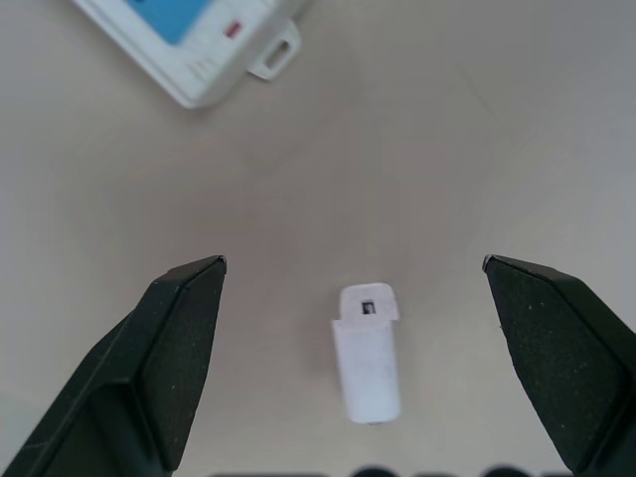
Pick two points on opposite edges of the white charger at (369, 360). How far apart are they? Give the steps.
Physical size ≈ 5.5 cm
Edges: (362, 284), (375, 422)
Size in the image = √((375 − 362)² + (422 − 284)²) = 139 px
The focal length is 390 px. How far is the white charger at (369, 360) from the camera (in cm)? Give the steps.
Distance from the camera = focal length × physical size / size in the image = 390 × 5.5 / 139 = 15.4 cm
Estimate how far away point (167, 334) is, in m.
0.065
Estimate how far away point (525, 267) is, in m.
0.086
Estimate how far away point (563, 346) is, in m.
0.071
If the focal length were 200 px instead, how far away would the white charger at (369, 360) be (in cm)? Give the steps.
Distance from the camera = focal length × physical size / size in the image = 200 × 5.5 / 139 = 7.9 cm
